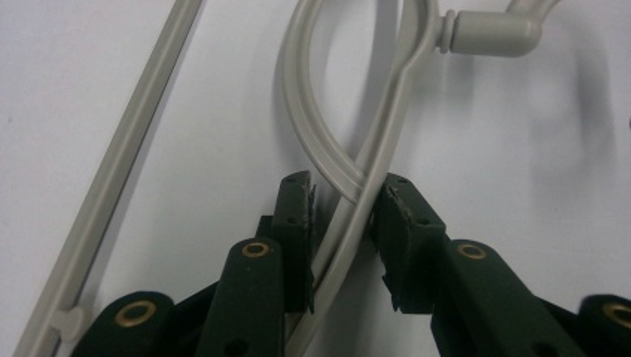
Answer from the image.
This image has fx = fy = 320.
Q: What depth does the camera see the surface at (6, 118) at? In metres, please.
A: approx. 0.129 m
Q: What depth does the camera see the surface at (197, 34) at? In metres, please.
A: approx. 0.136 m
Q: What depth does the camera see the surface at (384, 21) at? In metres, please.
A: approx. 0.134 m
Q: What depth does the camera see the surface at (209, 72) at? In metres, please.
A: approx. 0.131 m
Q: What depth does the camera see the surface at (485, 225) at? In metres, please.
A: approx. 0.110 m
